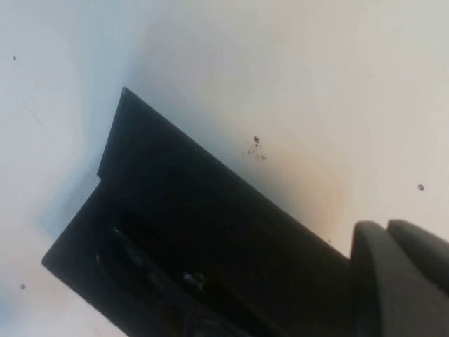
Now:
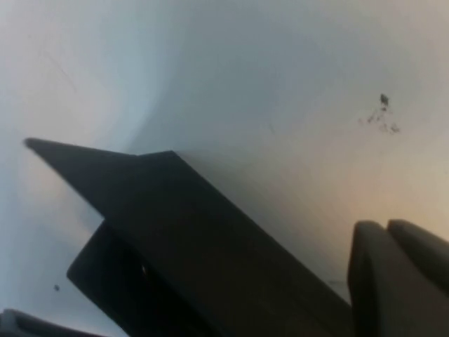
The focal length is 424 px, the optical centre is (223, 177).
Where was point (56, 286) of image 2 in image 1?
[22, 284]
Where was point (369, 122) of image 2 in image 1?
[248, 153]
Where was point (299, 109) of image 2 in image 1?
[205, 145]
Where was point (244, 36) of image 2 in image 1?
[169, 99]
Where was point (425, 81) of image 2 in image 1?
[279, 128]
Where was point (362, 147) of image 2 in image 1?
[245, 169]
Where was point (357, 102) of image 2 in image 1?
[241, 141]
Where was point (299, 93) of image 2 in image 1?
[205, 135]
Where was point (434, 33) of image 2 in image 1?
[282, 100]
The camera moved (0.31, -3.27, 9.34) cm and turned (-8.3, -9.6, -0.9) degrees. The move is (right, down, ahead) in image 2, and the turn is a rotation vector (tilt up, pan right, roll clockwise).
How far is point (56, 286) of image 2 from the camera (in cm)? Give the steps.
Same point in image 1: (22, 284)
Lens distortion: small
With the camera's turn undone = (22, 284) rotated by (8.3, 9.6, 0.9) degrees = (106, 214)
Shift in y = 214 - 286 = -72 px
Pixels from centre = 214 - 177 = 37 px
Depth = (focal length · move down - pixels from centre · move ahead) / shift = (424 · (-3.27) - 37 · 9.34) / (-72) = (-1386.48 - 345.58) / (-72) = -1732.06 / (-72) = 24.1 cm
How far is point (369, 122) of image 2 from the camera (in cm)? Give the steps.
Same point in image 1: (248, 153)
Lens distortion: small
With the camera's turn undone = (248, 153) rotated by (8.3, 9.6, 0.9) degrees = (323, 90)
Shift in x = 323 - 369 = -46 px
Pixels from centre = 323 - 223 = 100 px
Depth = (focal length · move right - pixels from centre · move ahead) / shift = (424 · 0.31 - 100 · 9.34) / (-46) = (131.44 - 934) / (-46) = -802.56 / (-46) = 17.4 cm
